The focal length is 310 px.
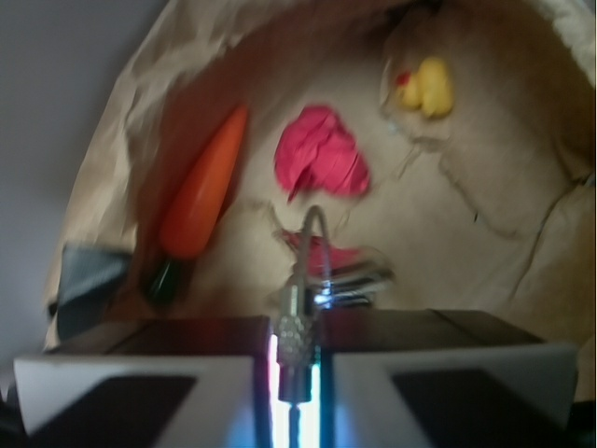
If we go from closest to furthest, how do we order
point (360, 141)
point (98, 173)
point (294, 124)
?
point (98, 173)
point (294, 124)
point (360, 141)

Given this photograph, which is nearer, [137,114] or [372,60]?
[137,114]

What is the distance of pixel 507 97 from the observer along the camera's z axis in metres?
0.179

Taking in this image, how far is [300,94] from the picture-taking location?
19.9cm

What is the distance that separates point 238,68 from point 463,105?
0.140 metres

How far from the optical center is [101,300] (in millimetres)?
107

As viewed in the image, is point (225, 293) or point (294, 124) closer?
point (294, 124)

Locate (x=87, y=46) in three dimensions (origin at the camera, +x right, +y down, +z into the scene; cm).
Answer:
(-14.4, -13.3, 21.0)

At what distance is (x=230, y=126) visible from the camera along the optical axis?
183 millimetres

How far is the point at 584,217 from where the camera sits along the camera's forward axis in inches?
6.24

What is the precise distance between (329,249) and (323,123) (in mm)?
79

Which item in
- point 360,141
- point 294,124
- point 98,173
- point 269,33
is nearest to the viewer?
point 98,173

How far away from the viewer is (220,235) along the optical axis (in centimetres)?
20.7

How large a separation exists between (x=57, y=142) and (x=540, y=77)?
31.5cm

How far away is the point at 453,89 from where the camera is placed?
0.612 feet

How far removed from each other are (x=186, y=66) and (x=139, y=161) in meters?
0.043

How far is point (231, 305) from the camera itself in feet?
0.680

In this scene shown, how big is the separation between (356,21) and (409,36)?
0.112 feet

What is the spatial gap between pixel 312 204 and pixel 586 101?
16.1 centimetres

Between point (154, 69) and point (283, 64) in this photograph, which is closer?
point (154, 69)

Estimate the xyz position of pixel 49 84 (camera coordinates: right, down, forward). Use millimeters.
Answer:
(-171, -105, 209)

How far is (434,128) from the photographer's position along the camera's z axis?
0.624 feet

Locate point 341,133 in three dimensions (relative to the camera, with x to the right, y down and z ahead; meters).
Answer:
(0.032, -0.052, 0.170)
